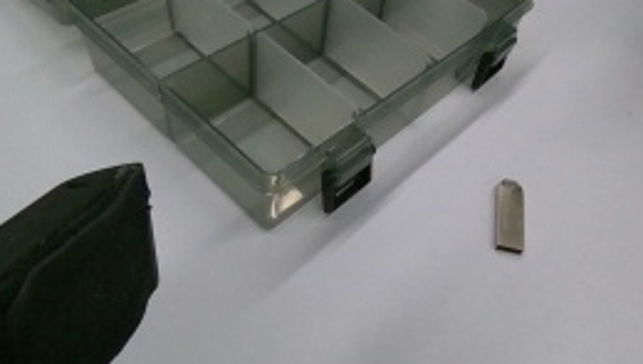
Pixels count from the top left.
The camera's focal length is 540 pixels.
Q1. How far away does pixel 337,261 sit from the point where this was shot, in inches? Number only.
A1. 8.7

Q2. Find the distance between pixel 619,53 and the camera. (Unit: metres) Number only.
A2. 0.331

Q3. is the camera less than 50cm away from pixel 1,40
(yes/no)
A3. Yes

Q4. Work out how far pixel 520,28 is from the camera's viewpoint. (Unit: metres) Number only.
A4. 0.334

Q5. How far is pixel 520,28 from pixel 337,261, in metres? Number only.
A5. 0.212

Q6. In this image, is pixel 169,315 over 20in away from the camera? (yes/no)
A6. No

